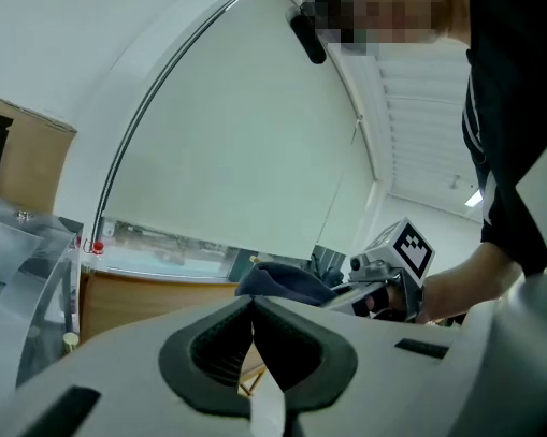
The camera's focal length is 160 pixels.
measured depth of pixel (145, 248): 735 mm
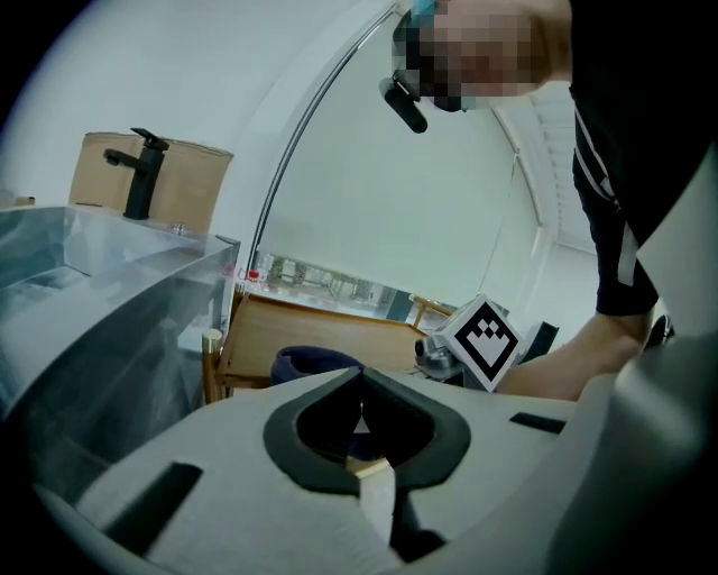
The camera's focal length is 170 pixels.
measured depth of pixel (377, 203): 742 mm
